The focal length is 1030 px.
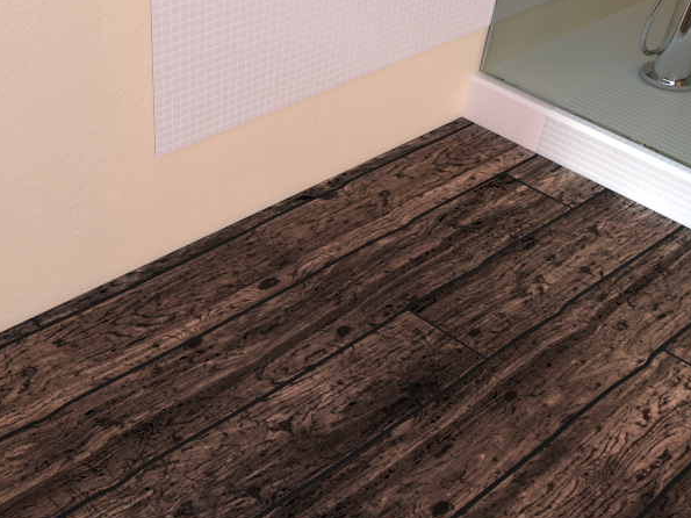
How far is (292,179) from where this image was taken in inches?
94.6

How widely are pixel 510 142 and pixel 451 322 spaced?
78 centimetres

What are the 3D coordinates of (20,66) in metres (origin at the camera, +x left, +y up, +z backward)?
(0.53, 0.31, -1.67)

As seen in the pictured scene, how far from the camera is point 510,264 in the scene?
2303 millimetres

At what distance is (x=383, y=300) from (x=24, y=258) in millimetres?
733

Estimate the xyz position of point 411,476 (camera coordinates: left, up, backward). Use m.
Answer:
(-0.12, -0.38, -1.79)

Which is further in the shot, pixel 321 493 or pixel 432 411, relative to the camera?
pixel 432 411

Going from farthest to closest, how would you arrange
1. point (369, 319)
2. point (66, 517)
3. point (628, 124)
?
point (628, 124) > point (369, 319) > point (66, 517)

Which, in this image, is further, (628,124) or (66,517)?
(628,124)

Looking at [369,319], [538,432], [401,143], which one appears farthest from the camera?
[401,143]

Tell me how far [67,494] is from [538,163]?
4.96 ft

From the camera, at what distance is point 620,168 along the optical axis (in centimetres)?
255

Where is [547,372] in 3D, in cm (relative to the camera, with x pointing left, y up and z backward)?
(-40, -22, -203)

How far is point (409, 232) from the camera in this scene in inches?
93.1

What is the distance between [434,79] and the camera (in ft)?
8.61

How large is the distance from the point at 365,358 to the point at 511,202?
2.28ft

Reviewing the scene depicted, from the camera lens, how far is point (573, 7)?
8.14 feet

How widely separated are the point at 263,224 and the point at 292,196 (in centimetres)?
14

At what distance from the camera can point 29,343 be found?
195 centimetres

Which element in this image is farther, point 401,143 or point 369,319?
point 401,143

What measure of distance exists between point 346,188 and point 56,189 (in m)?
0.82

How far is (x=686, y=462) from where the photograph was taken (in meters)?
1.88

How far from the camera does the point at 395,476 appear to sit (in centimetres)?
178
